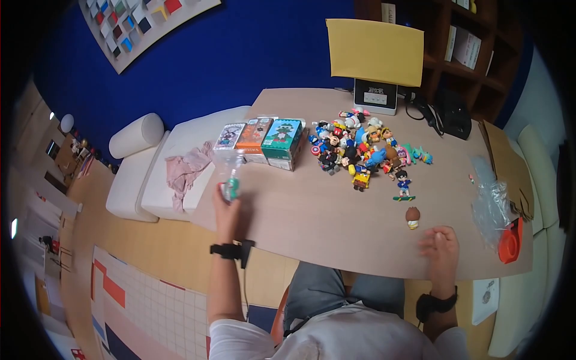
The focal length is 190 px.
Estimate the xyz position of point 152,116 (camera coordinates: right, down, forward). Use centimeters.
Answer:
(-133.7, -68.6, 132.9)

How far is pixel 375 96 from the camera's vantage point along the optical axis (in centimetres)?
52.2

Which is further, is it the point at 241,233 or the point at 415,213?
the point at 241,233

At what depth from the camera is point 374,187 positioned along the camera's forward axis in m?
0.443

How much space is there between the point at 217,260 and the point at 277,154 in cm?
30.1

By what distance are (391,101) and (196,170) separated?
113.0 cm

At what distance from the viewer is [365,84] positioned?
50.5 cm

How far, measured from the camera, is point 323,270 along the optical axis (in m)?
0.577

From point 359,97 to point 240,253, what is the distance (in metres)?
0.593

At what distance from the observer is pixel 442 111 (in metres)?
0.434

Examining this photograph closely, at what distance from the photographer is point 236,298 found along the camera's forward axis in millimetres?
348

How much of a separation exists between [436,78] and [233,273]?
99.0 centimetres

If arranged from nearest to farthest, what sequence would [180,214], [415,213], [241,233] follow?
[415,213] < [241,233] < [180,214]

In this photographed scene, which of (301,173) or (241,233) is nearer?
(241,233)

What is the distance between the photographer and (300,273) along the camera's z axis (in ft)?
1.888

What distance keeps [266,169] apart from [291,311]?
45.3cm

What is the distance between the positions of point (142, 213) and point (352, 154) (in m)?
1.728

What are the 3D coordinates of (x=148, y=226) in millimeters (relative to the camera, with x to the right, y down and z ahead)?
(-1354, 376, 1355)

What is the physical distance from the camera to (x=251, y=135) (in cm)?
50.4

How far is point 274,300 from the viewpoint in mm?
959

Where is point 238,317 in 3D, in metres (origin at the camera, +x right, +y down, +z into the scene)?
(-0.114, 0.288, 0.321)

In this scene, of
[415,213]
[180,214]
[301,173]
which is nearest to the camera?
[415,213]
